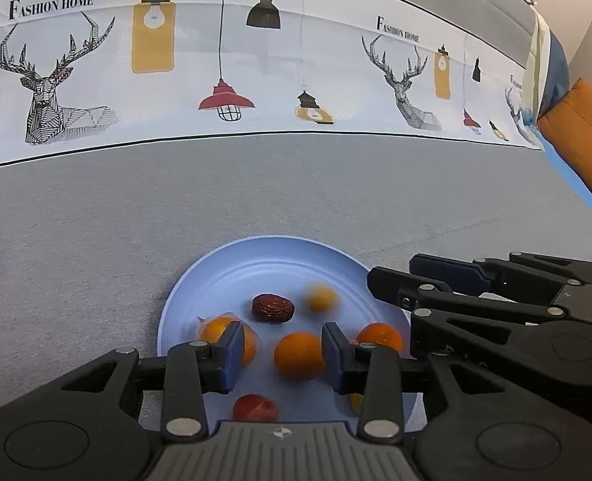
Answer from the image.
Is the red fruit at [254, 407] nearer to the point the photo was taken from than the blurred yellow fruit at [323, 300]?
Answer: yes
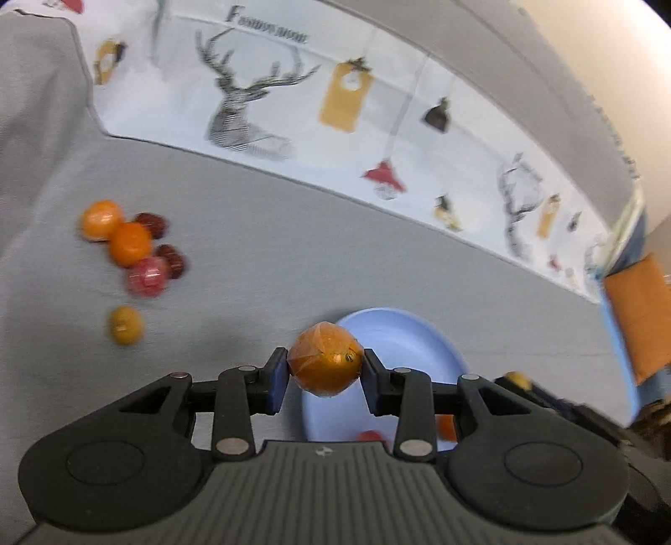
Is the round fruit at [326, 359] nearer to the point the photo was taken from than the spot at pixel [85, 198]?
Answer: yes
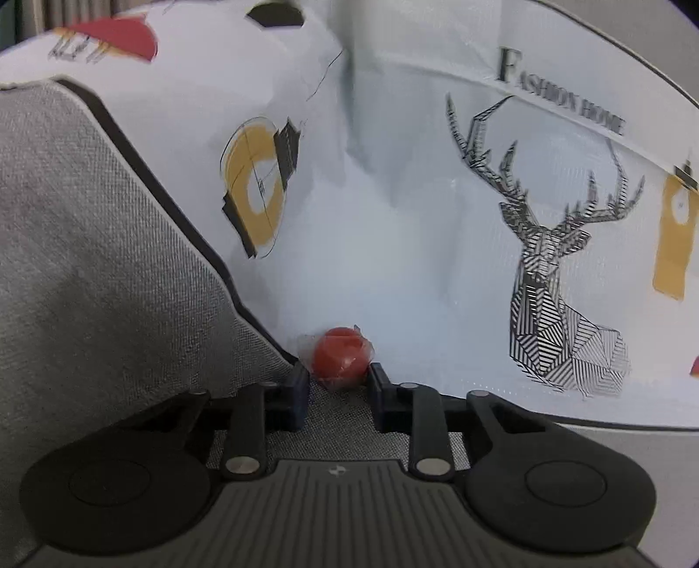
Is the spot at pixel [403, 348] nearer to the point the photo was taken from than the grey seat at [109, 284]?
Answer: no
